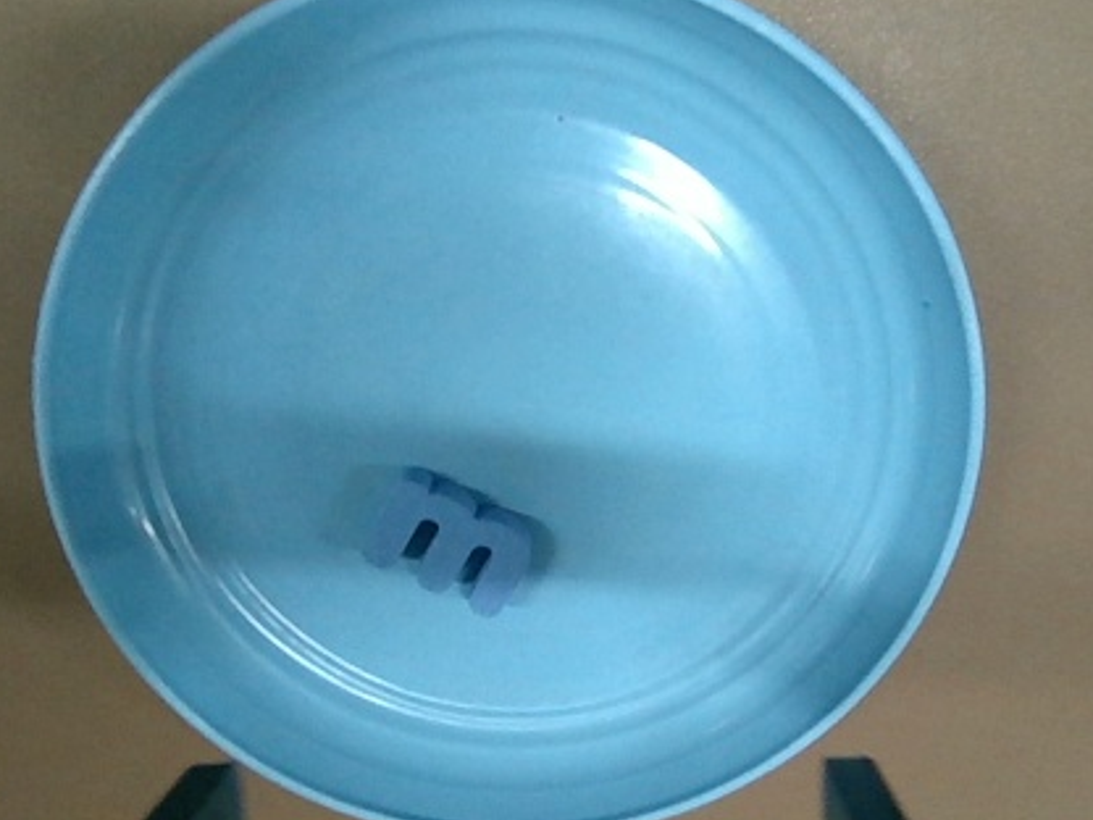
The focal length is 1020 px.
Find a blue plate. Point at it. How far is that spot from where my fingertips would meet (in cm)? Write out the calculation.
Where the fingertips would meet: at (535, 776), depth ~ 16.4 cm
Blue plate: at (524, 237), depth ~ 22.1 cm
Ahead = object depth - fingertip depth = 22.1 - 16.4 = 5.7 cm
Right of the fingertips ~ -0.6 cm
Down from the fingertips ~ -9.6 cm
Distance = sqrt(ahead**2 + right**2 + down**2) = sqrt(5.7**2 + (-0.6)**2 + (-9.6)**2) = 11.2 cm
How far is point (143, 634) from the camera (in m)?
0.224
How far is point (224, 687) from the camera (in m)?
0.233
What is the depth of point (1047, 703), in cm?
26.8
